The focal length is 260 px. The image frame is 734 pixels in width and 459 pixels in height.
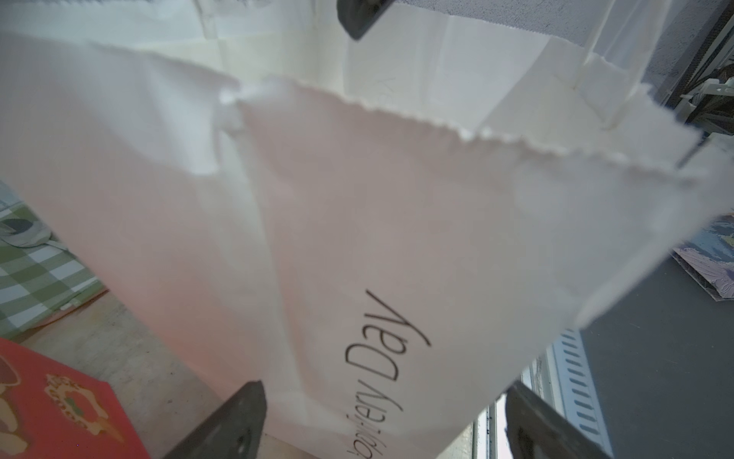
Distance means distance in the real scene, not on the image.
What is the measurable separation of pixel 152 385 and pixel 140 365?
27 millimetres

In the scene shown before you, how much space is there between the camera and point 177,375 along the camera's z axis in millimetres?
245

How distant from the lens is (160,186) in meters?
0.062

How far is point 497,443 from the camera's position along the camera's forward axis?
0.779 ft

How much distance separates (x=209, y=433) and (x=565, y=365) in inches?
14.18

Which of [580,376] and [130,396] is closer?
[130,396]

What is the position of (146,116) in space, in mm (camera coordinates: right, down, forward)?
(-48, -25, 54)

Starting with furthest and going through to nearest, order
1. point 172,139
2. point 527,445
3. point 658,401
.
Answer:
point 658,401
point 527,445
point 172,139

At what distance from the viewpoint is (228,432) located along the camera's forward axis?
7.0cm

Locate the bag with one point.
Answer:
(396, 238)

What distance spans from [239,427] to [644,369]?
0.435 m

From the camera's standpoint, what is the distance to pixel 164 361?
0.252 metres

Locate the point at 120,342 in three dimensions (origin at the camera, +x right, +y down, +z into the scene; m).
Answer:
(-0.258, 0.093, 0.259)

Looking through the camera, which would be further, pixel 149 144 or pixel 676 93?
pixel 676 93

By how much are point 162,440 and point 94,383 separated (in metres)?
0.072

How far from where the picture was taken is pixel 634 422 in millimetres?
263

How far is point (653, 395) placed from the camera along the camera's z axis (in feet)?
0.933

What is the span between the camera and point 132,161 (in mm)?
60
